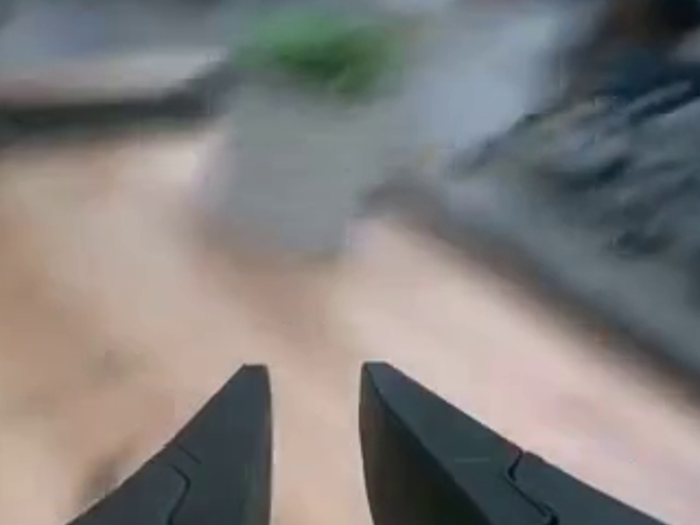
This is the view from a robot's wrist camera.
Q: Depth of the point at (152, 342) from the viewer?
A: 44.6 centimeters
Q: Depth comparison between the point at (75, 497) and the point at (644, 475): which is farther?
A: The point at (644, 475)
Q: Straight-line distance, the point at (644, 475) to the point at (73, 394)?
A: 35.5 centimeters
Q: distance from camera to the point at (265, 173)?
A: 50.3 centimeters
Q: Give me the depth of the point at (73, 394).
A: 38.3 centimeters
